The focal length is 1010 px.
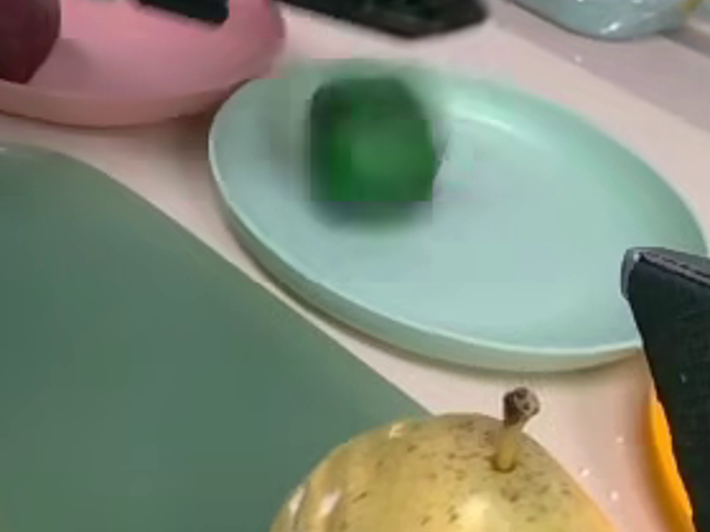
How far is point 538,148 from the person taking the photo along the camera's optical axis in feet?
1.545

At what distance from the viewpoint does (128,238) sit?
0.354 metres

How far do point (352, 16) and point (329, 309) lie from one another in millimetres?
99

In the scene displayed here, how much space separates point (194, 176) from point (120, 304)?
0.091 m

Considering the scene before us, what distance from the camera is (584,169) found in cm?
46.0

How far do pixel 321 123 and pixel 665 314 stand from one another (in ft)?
1.020

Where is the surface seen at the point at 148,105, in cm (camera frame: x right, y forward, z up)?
(-8.4, 40.4, 6.6)

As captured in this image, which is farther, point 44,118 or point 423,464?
point 44,118

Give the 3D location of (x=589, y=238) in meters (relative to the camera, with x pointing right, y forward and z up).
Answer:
(0.091, 0.423, 0.011)

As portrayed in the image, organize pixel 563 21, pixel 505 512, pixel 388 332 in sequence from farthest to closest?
pixel 563 21 > pixel 388 332 > pixel 505 512

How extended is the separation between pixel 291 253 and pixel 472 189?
0.101 metres

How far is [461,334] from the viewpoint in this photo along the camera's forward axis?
336 millimetres

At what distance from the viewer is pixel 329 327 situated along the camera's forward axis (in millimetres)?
346

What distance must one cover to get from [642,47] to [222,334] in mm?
418

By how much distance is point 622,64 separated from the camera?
61.3 centimetres

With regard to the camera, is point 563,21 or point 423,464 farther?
point 563,21

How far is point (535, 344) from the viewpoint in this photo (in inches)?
13.92

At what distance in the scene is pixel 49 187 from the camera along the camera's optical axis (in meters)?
0.367

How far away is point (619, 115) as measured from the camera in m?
0.550

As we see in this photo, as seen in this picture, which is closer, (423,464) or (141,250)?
(423,464)

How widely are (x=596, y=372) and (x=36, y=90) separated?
23.3 cm

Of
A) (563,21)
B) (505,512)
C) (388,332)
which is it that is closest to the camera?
(505,512)

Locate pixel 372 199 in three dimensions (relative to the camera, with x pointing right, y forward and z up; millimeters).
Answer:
(6, 401, 26)
